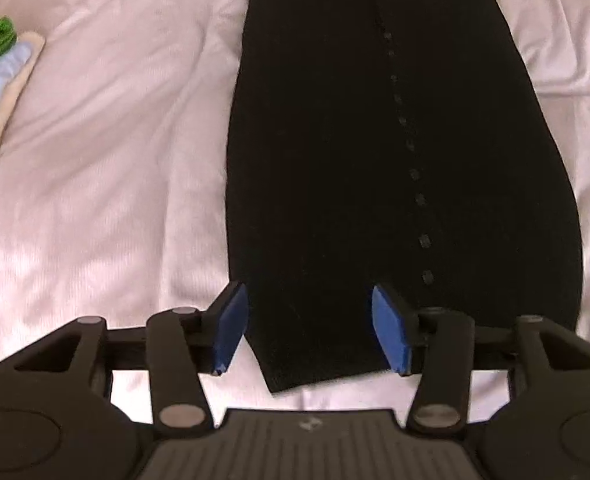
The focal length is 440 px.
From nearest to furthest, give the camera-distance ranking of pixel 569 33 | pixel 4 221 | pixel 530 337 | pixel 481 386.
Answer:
pixel 530 337 < pixel 481 386 < pixel 4 221 < pixel 569 33

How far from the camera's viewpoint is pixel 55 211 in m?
0.447

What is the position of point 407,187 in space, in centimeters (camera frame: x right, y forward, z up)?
(11.8, 44.2, 5.4)

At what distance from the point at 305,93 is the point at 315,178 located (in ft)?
0.401

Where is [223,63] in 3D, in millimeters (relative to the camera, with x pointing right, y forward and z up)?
(-96, 534, 230)

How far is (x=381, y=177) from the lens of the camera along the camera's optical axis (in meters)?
0.448

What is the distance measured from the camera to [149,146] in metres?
0.486

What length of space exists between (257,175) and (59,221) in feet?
0.769

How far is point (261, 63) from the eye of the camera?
1.702 ft

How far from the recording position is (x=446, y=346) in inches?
3.37

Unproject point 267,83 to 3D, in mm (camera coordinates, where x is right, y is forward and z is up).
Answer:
(-34, 504, 189)

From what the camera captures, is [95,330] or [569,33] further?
[569,33]

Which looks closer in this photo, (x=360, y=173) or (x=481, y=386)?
(x=481, y=386)

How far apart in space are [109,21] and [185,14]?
12.6 centimetres

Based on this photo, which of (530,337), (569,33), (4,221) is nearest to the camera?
(530,337)

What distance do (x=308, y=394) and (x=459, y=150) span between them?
0.306 meters

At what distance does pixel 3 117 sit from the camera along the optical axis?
0.503m

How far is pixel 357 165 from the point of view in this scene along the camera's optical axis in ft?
1.493

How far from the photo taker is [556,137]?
47.1 cm

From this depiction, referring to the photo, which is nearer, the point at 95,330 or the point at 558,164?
the point at 95,330

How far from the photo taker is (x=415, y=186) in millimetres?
441

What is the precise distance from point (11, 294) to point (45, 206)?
111 millimetres

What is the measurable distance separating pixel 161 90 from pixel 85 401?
0.527 m
